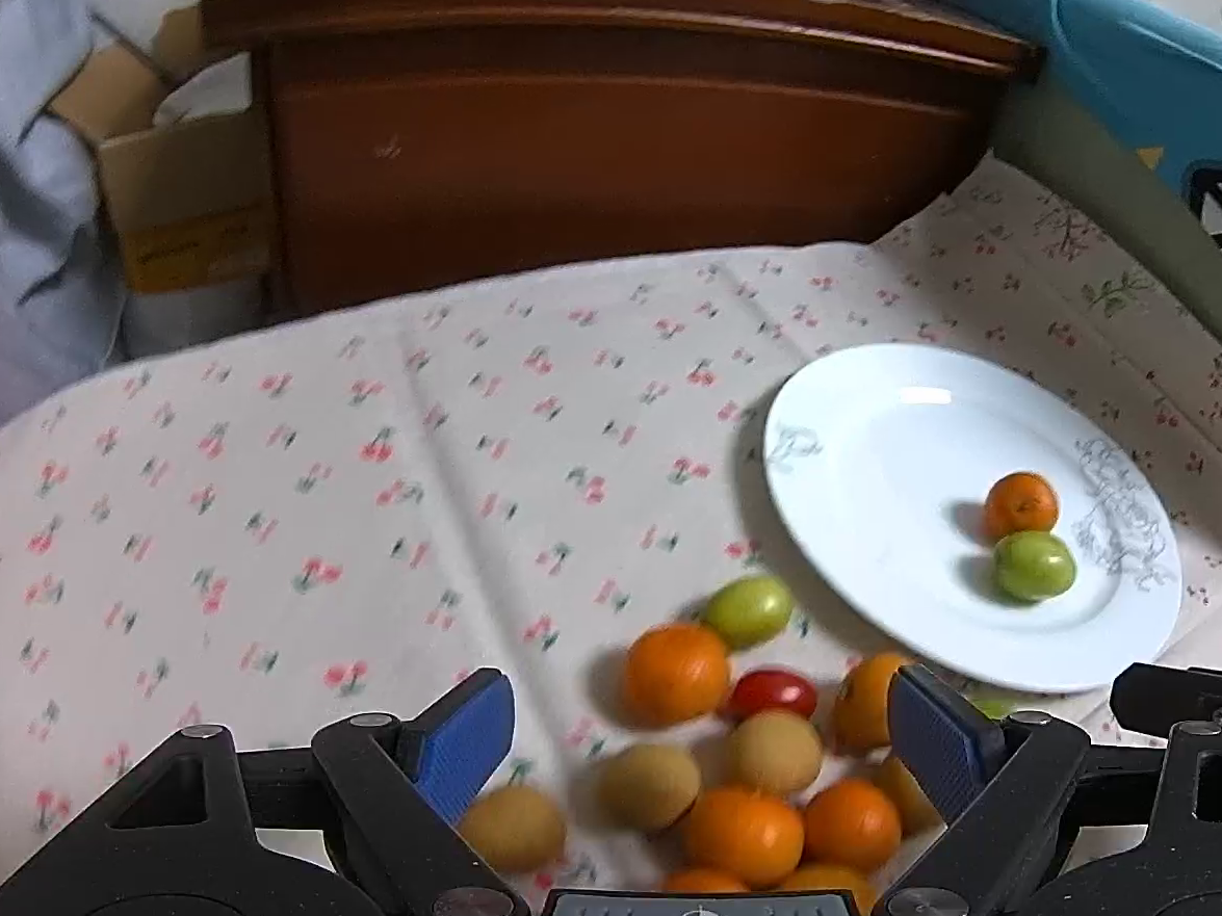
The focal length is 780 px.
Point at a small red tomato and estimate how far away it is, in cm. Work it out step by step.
Location: (773, 694)
Edge pixels: (728, 699), (819, 695)
Apparent size = √((819 - 728)² + (699 - 695)²) = 91 px
True size ≈ 2.9 cm
Depth = focal length × true size / apparent size = 780 × 2.9 / 91 = 24.9 cm
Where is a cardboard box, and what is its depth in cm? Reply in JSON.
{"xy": [172, 192], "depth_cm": 42.0}
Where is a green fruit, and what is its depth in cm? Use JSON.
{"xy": [1033, 564], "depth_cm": 28.5}
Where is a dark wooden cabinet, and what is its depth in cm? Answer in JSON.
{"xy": [617, 140], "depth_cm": 40.2}
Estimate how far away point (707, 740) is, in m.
0.238
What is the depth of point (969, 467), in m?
0.353
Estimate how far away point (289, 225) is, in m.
0.368
